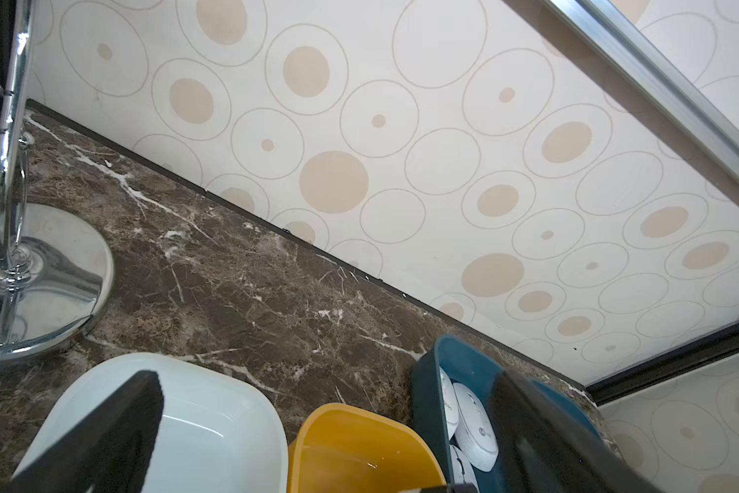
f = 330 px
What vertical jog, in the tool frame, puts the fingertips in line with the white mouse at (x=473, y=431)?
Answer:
Move 34.6 centimeters down.
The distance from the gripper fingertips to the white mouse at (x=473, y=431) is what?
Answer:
43.8 centimeters away.
